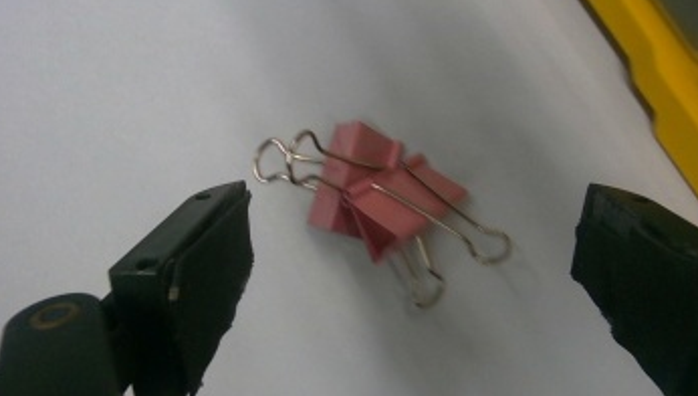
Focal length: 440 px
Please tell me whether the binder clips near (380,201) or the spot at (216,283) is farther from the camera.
The binder clips near (380,201).

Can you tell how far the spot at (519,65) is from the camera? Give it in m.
0.185 m.

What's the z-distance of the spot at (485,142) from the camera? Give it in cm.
18.2 cm.

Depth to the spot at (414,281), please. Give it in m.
0.178 m.

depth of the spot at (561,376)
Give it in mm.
176 mm.

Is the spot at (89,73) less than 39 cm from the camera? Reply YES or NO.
YES.

